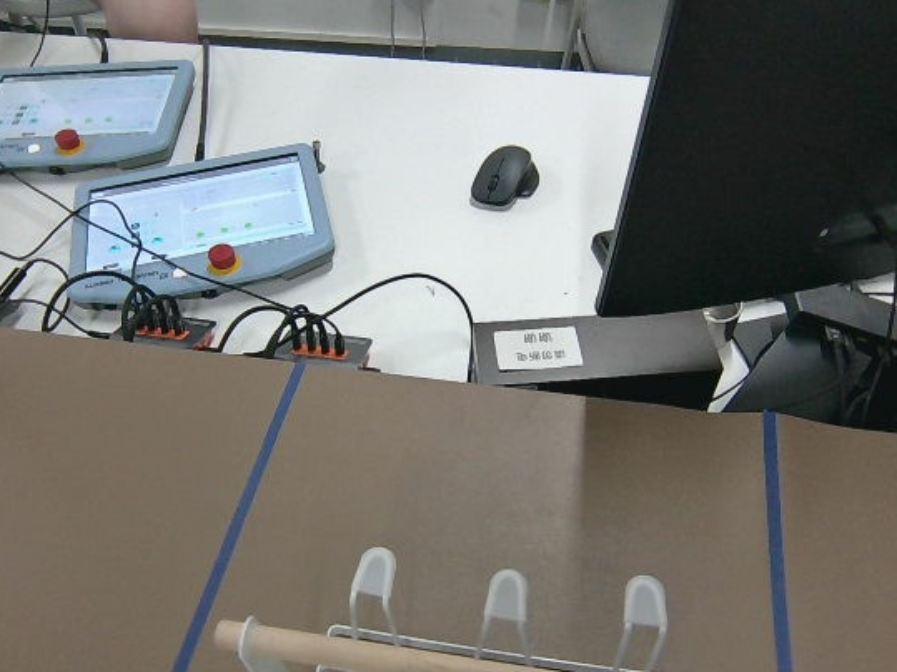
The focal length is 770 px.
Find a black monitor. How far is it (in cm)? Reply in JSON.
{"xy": [822, 145], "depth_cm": 54.0}
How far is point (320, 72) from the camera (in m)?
1.165
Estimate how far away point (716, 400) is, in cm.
76.1
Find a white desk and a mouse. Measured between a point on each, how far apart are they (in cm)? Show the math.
White desk: at (425, 177), depth: about 100.6 cm
Mouse: at (503, 173), depth: about 95.8 cm
Difference in the image plane: about 10.0 cm
Depth difference = 100.6 - 95.8 = 4.8 cm
Distance = sqrt(difference in the image plane^2 + depth difference^2) = sqrt(10.0^2 + 4.8^2) = 11.1 cm
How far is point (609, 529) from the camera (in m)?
0.575
